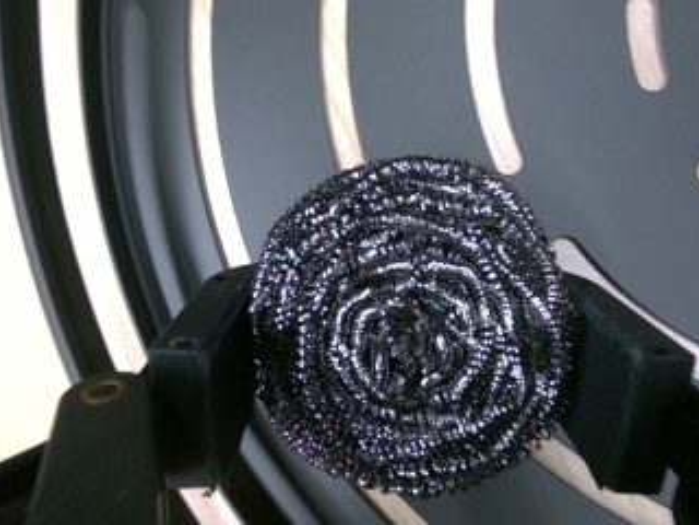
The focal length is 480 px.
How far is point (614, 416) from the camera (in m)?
0.070
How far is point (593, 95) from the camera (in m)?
0.124
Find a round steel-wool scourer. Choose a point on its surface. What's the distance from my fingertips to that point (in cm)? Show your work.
Where the fingertips would meet: pixel (386, 290), depth ≈ 11.2 cm
Round steel-wool scourer: pixel (411, 311), depth ≈ 6.2 cm
Ahead = object depth - fingertip depth = 6.2 - 11.2 = -5.0 cm
Right of the fingertips ≈ -0.1 cm
Down from the fingertips ≈ 0.0 cm
Distance = √(ahead² + right² + down²) = √((-5.0)² + (-0.1)² + 0.0²) = 5.0 cm
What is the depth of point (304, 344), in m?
0.068
